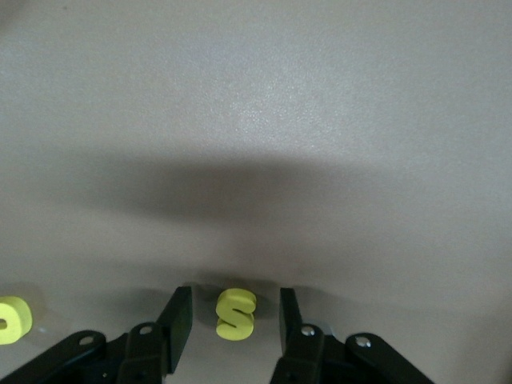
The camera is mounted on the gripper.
What's the end-to-end length of the yellow letter at <235, 303>?
A. 6 millimeters
B. 27 millimeters
C. 13 millimeters
D. 3 millimeters
B. 27 millimeters
Looking at the yellow letter at <235, 303>, how wide is it?
A. 36 millimeters
B. 68 millimeters
C. 19 millimeters
C. 19 millimeters
